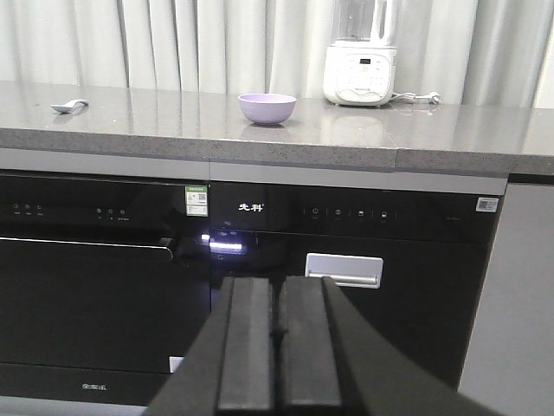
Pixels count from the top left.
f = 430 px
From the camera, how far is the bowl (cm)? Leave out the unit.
92.0
